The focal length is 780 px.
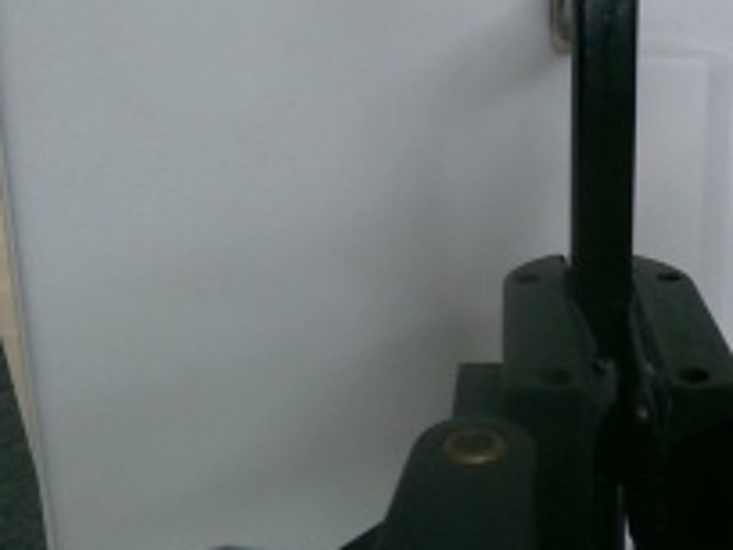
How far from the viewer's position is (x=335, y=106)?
0.512 ft

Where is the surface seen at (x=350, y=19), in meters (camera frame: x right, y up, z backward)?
(-0.002, 0.048, -0.151)

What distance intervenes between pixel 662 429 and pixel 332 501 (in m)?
0.112

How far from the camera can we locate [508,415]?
77 mm

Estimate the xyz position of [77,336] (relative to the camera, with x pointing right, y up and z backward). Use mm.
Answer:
(-54, -12, -162)

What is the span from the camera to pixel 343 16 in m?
0.151

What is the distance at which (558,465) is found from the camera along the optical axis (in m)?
0.076

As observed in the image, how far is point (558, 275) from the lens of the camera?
105 millimetres

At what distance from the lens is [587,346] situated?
0.085m

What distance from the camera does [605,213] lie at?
0.088m

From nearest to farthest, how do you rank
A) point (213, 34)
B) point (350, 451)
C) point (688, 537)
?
point (688, 537) < point (213, 34) < point (350, 451)

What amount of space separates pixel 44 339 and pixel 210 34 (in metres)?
0.065

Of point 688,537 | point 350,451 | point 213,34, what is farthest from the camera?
point 350,451

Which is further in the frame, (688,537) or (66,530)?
(66,530)

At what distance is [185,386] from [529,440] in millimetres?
111

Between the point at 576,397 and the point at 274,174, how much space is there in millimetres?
97

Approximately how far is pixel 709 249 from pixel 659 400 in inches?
4.03

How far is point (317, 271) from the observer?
6.52 inches

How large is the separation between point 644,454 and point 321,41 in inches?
4.06

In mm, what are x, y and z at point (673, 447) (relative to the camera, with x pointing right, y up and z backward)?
(31, -17, -74)

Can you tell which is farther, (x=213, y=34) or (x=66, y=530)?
(x=66, y=530)

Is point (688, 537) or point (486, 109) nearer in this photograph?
point (688, 537)

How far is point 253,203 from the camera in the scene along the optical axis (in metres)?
0.160
